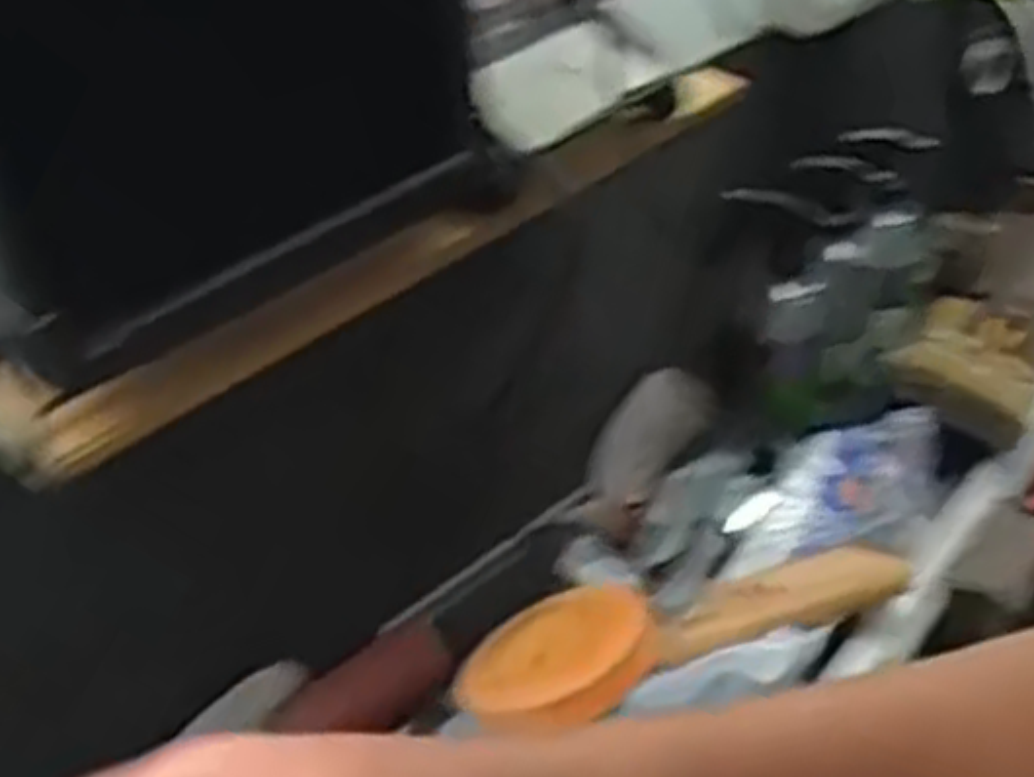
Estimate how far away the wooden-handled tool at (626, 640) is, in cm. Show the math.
Edge pixels: (458, 711), (861, 547)
Real size across the line of sight ≈ 28.7 cm
Size in pixels = sqrt((861 - 458)^2 + (711 - 547)^2) = 435 px
Focal length ≈ 1370 px
Distance from the camera = focal length * real size / size in pixels = 1370 * 28.7 / 435 = 90.4 cm
